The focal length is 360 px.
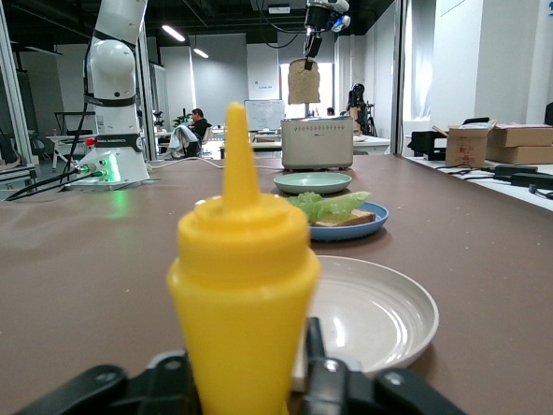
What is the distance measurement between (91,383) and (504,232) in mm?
588

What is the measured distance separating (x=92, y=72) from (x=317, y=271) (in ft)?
3.501

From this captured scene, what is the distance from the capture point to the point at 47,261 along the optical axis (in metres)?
0.485

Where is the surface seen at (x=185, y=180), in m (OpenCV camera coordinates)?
(-0.276, -0.081, 1.107)

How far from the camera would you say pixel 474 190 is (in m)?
0.860

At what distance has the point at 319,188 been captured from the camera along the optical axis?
0.838 meters

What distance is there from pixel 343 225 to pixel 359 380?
0.434 m

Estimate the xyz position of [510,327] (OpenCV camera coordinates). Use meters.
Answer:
(0.197, 0.101, 0.296)

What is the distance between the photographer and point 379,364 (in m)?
0.245

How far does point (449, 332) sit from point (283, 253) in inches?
10.49

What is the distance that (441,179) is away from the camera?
3.290 ft

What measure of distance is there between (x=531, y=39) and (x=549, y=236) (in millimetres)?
3038

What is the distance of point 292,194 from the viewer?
0.874m

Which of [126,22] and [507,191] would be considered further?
[126,22]

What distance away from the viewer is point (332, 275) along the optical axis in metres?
0.379

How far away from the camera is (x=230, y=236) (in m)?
0.084

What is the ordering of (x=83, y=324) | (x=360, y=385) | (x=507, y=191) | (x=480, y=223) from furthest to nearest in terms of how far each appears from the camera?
(x=507, y=191) > (x=480, y=223) > (x=83, y=324) > (x=360, y=385)

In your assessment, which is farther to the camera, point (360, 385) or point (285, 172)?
point (285, 172)

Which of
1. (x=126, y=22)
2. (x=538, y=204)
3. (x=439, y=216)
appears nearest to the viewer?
(x=439, y=216)

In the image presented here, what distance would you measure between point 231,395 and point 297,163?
118.1 cm

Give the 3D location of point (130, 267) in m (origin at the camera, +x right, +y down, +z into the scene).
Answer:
(-0.183, 0.075, 0.456)

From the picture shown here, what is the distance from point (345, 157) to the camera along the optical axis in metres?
1.250

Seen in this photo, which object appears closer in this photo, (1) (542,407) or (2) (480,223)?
(1) (542,407)
